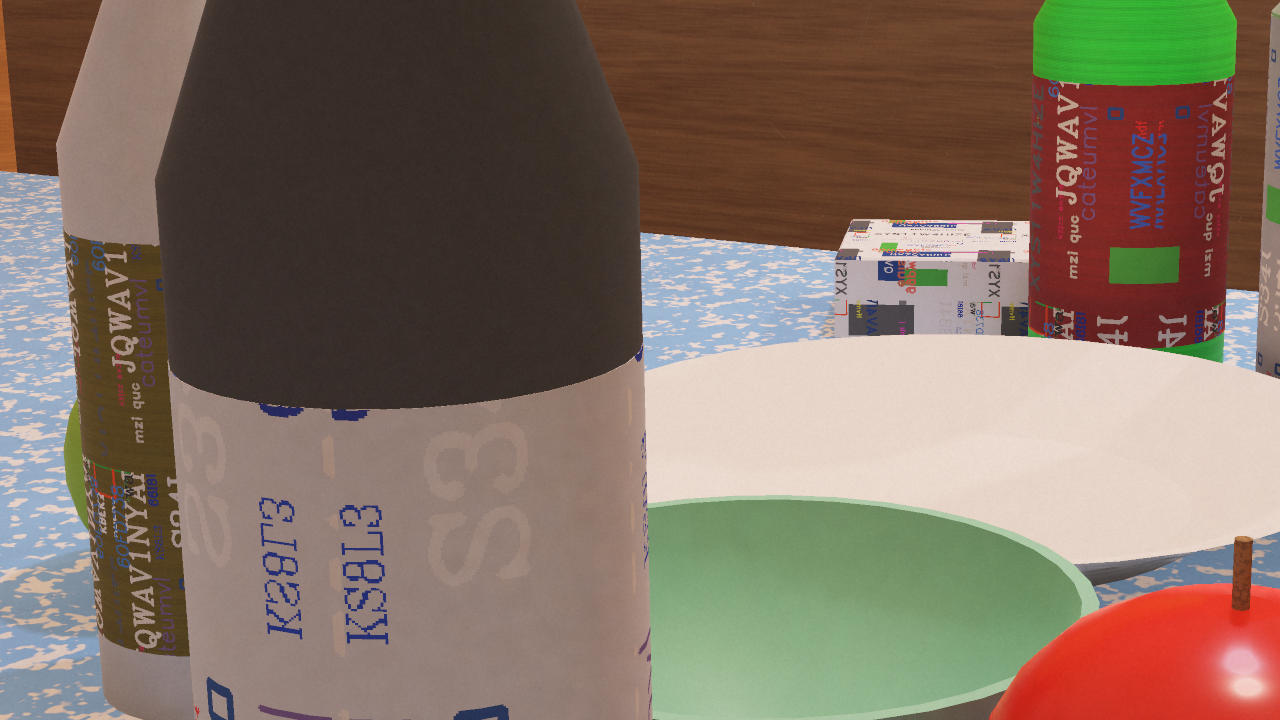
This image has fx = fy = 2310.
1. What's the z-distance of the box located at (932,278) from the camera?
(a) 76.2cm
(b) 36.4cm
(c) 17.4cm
a
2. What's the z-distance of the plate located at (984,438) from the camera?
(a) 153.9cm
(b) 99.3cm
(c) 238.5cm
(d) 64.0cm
d
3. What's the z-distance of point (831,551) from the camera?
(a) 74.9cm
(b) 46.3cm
b
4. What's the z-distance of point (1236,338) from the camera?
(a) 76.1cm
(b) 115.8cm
a
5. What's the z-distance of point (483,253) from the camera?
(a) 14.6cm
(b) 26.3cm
b
